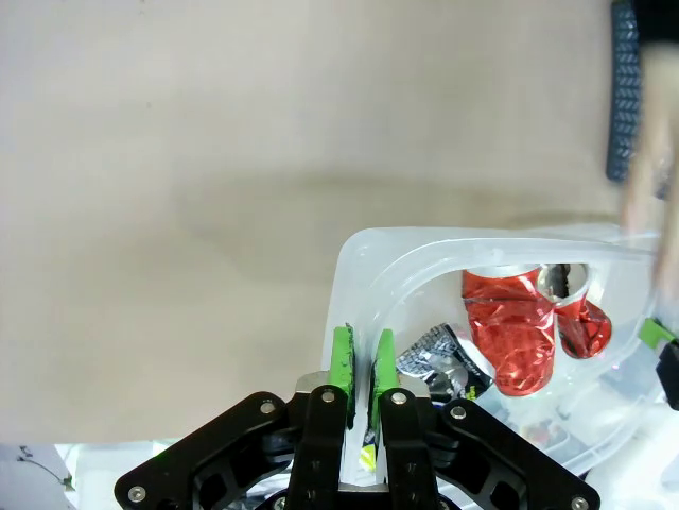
* **direct distance the surface at <616, 189>–the surface at <42, 44>:** 0.722 m
* **the surface at <616, 189> camera distance:** 0.475 m
* **the surface at <311, 18> range from camera:** 0.277 m
* **camera-to-surface at <106, 56> distance:** 0.234 m
* **depth to the surface at <28, 221>:** 0.252 m
